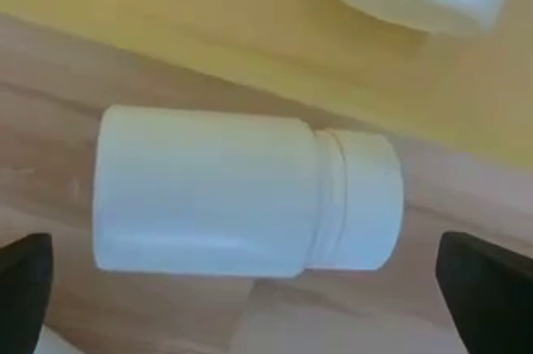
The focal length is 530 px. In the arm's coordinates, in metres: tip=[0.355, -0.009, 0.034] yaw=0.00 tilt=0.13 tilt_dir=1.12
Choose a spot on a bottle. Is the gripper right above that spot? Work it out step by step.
Bottle: at (239, 194)
Spot straight below the gripper: (243, 237)
Gap right in the image: about -0.001 m
Gap up in the image: about 0.010 m
Image right, in the arm's axes = (cos(yaw), sin(yaw)) = (cos(0.00), sin(0.00)) = (1.000, 0.000)
Image up, in the arm's axes = (-sin(yaw), cos(yaw)) = (0.000, 1.000)
Move = gap right * image right + gap up * image up = -0.001 * (1.000, 0.000) + 0.010 * (0.000, 1.000) = (-0.001, 0.010) m
New position = tip + move = (0.355, -0.009) + (-0.001, 0.010) = (0.354, 0.001) m
Distance to move = sqrt((-0.001)^2 + 0.010^2) = 0.010 m
Lined up (within 0.02 m)? 0.010 < 0.02, so yes
